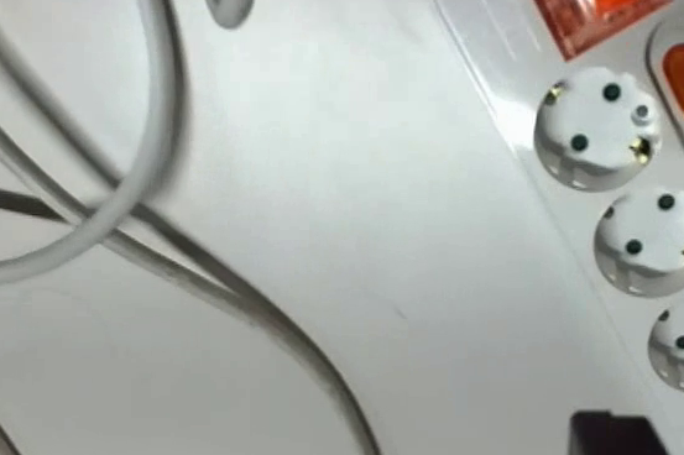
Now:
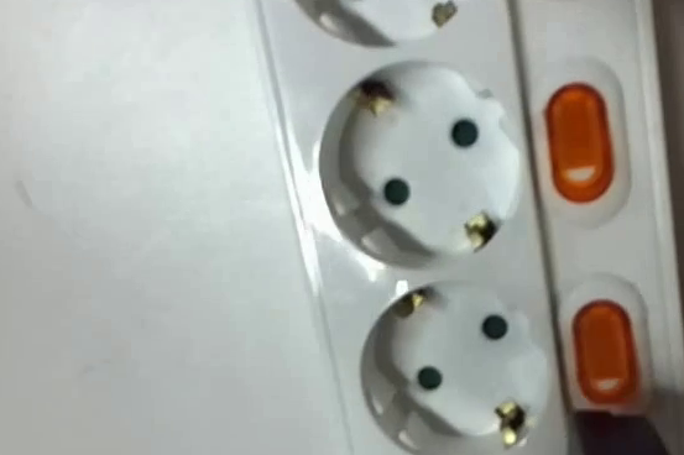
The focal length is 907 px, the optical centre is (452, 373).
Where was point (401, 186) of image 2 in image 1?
[635, 243]
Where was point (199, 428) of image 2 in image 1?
[540, 407]
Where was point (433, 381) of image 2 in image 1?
out of view
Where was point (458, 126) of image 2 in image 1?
[662, 199]
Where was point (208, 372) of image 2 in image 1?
[537, 374]
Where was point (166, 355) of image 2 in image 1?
[508, 372]
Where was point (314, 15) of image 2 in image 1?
[568, 181]
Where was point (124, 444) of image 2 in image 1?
[497, 430]
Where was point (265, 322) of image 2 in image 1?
[563, 334]
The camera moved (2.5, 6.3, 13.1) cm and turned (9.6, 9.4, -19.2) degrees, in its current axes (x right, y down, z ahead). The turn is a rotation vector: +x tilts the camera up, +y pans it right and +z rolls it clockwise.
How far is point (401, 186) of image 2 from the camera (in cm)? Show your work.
Match in image 1: (635, 243)
Lens distortion: small
Without the rotation = (635, 243) rotated by (-9.6, -9.4, 19.2) degrees = (492, 436)
Shift in y = 436 - 186 = 250 px
Pixels from centre = 436 - 373 = 63 px
Depth = (focal length * move down - pixels from centre * move ahead) / shift = (907 * 6.3 - 63 * 13.1) / 250 = (5714.1 - 825.3) / 250 = 4888.8 / 250 = 19.6 cm
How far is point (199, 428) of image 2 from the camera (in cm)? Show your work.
Match in image 1: (540, 407)
Lens distortion: small
Without the rotation = (540, 407) rotated by (-9.6, -9.4, 19.2) degrees = (351, 562)
Shift in x = 351 - 199 = 152 px
Pixels from centre = 351 - 452 = -101 px
Depth = (focal length * move right - pixels from centre * move ahead) / shift = (907 * 2.5 - (-101) * 13.1) / 152 = (2267.5 - (-1323.1)) / 152 = 3590.6 / 152 = 23.6 cm
